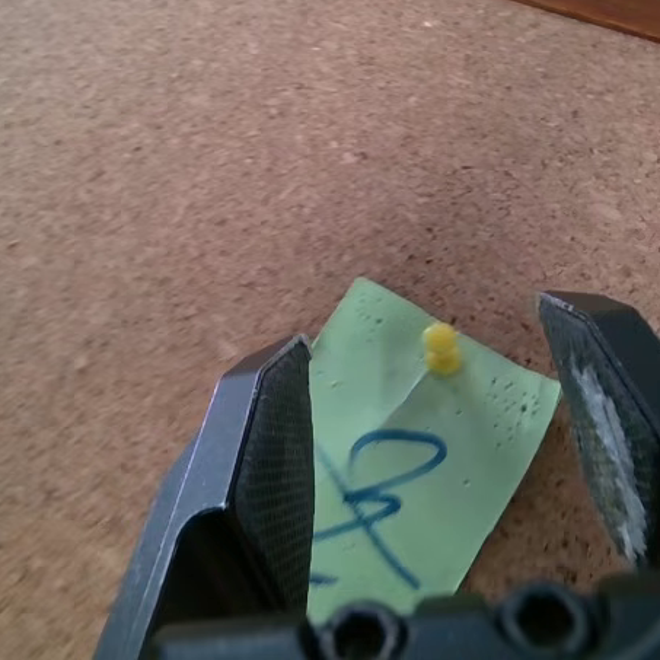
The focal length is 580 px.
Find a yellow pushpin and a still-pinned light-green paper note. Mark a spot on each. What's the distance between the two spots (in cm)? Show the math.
Yellow pushpin: pixel (442, 347), depth ≈ 13.2 cm
Still-pinned light-green paper note: pixel (414, 456), depth ≈ 13.0 cm
Difference in the image plane ≈ 2.5 cm
Depth difference = 13.2 - 13.0 = 0.2 cm
Total distance = sqrt(difference in the image plane^2 + depth difference^2) = sqrt(2.5^2 + 0.2^2) = 2.5 cm
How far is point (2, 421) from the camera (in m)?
0.137
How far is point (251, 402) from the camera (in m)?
0.077
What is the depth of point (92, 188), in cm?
17.1
